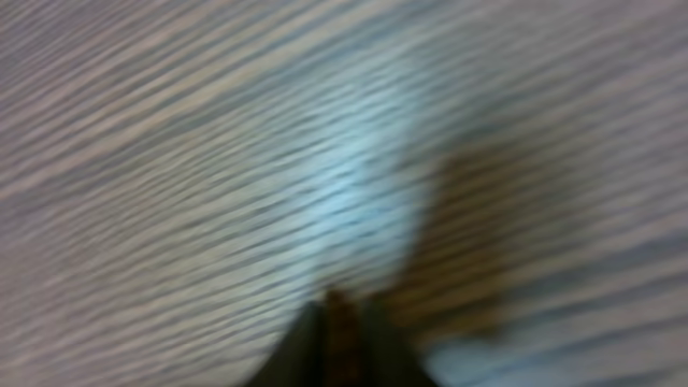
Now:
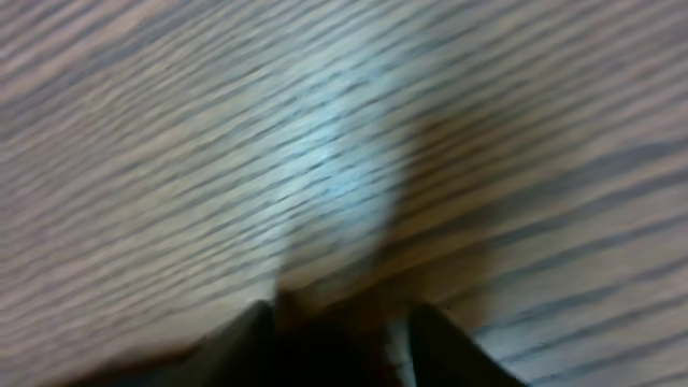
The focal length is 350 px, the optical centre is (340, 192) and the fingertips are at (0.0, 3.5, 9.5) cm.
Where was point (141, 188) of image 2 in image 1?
[202, 244]
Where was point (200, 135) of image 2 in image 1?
[260, 199]
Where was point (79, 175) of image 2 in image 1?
[145, 229]
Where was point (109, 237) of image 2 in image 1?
[168, 287]
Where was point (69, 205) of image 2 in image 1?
[134, 256]
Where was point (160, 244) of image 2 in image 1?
[215, 297]
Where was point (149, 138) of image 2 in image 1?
[214, 198]
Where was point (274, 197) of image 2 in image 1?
[325, 260]
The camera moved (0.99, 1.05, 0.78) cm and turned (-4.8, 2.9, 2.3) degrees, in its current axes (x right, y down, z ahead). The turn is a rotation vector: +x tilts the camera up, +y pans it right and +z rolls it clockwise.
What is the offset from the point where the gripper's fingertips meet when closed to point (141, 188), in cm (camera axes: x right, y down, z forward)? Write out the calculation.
Same point in image 1: (202, 244)
Lens distortion: small
Without the rotation = (202, 244) rotated by (4.8, -2.9, -2.3) degrees = (184, 221)
Disparity in x = 184 - 141 = 43 px
Pixels from centre = 184 - 340 = -156 px
Depth = (focal length · move right - pixels from centre · move ahead) / disparity = (350 · 0.99 - (-156) · 0.78) / 43 = (346.5 - (-121.68)) / 43 = 468.18 / 43 = 10.9 cm
Right of the camera = (x - centre x) · depth / focal length = (141 - 340) · 10.9 / 350 = -6.2 cm
Down from the camera = (y - centre y) · depth / focal length = (188 - 192) · 10.9 / 350 = -0.1 cm
Offset = (right, down, depth) - fingertips = (-6.2, -0.1, 10.9) - (0.0, 3.5, 9.5) = (-6.2, -3.6, 1.4) cm
Between the fingers? no
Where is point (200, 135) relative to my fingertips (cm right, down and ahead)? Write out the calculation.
Same point in image 1: (260, 199)
Lens distortion: small
Without the rotation = (260, 199) rotated by (4.8, -2.9, -2.3) degrees = (241, 173)
Disparity in x = 241 - 200 = 41 px
Pixels from centre = 241 - 340 = -99 px
Depth = (focal length · move right - pixels from centre · move ahead) / disparity = (350 · 0.99 - (-99) · 0.78) / 41 = (346.5 - (-77.22)) / 41 = 423.72 / 41 = 10.3 cm
Right of the camera = (x - centre x) · depth / focal length = (200 - 340) · 10.3 / 350 = -4.1 cm
Down from the camera = (y - centre y) · depth / focal length = (135 - 192) · 10.3 / 350 = -1.7 cm
Offset = (right, down, depth) - fingertips = (-4.1, -1.7, 10.3) - (0.0, 3.5, 9.5) = (-4.1, -5.2, 0.8) cm
Between the fingers? no
